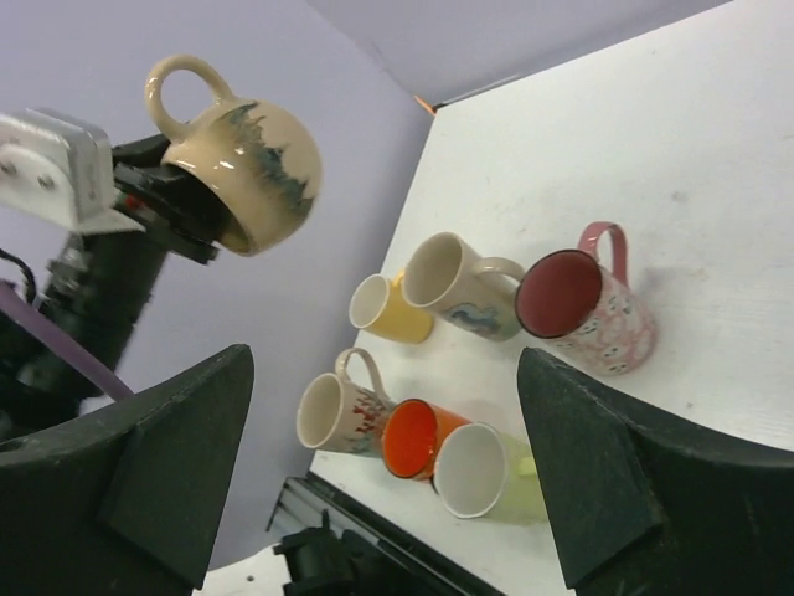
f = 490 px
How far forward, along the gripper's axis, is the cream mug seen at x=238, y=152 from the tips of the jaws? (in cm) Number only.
18.4
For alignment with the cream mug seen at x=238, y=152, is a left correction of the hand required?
yes
